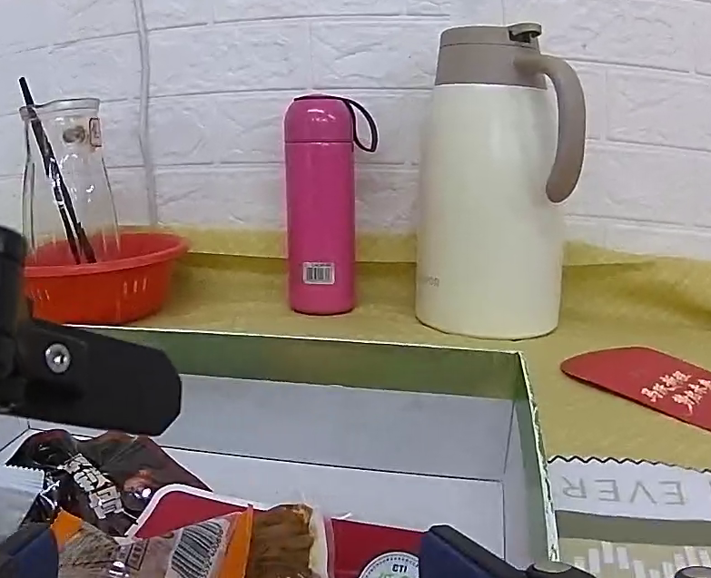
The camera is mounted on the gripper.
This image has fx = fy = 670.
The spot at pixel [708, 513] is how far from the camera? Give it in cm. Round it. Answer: 29 cm.
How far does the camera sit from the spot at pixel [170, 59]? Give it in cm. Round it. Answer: 67 cm.
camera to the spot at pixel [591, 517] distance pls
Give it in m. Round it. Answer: 0.29 m.
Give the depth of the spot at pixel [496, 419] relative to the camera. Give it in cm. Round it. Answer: 31 cm.
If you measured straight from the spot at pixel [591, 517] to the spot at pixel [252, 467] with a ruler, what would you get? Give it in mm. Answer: 169 mm.
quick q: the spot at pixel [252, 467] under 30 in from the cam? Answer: Yes.
